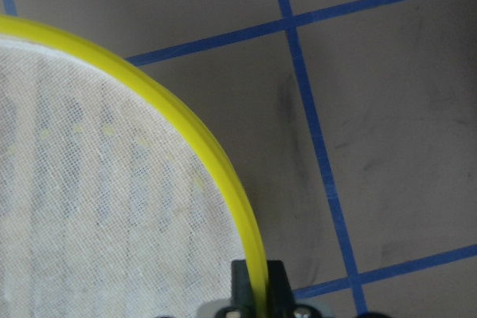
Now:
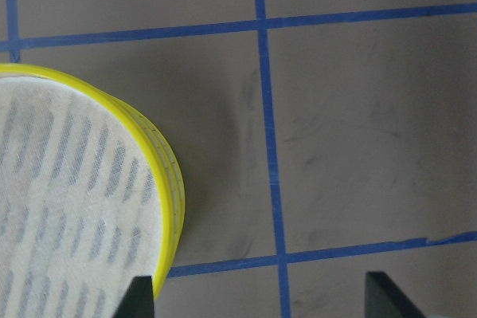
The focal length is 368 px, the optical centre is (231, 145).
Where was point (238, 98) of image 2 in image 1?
[277, 108]
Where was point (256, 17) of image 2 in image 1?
[281, 16]
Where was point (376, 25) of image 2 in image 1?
[418, 2]
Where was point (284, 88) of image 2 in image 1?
[326, 88]
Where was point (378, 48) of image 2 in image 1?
[425, 27]
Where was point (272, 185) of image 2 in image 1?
[330, 199]
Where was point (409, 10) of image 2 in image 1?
out of view
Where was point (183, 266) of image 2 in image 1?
hidden
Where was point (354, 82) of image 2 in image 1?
[404, 69]
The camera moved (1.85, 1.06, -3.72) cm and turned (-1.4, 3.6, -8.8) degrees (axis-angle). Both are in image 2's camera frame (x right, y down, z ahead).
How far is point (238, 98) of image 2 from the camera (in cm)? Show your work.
Same point in image 1: (277, 108)
Lens distortion: small
With the camera's turn undone = (277, 108) rotated by (1.4, -3.6, 8.8) degrees = (260, 105)
Shift in x = 260 - 238 = 22 px
Pixels from centre = 260 - 231 = 29 px
Depth = (focal length * move right - pixels from centre * move ahead) / shift = (368 * 1.85 - 29 * (-3.72)) / 22 = (680.8 - (-107.88)) / 22 = 788.68 / 22 = 35.8 cm
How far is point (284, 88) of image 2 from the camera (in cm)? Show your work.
Same point in image 1: (326, 88)
Lens distortion: small
With the camera's turn undone = (326, 88) rotated by (1.4, -3.6, 8.8) degrees = (310, 93)
Shift in x = 310 - 284 = 26 px
Pixels from centre = 310 - 231 = 79 px
Depth = (focal length * move right - pixels from centre * move ahead) / shift = (368 * 1.85 - 79 * (-3.72)) / 26 = (680.8 - (-293.88)) / 26 = 974.68 / 26 = 37.5 cm
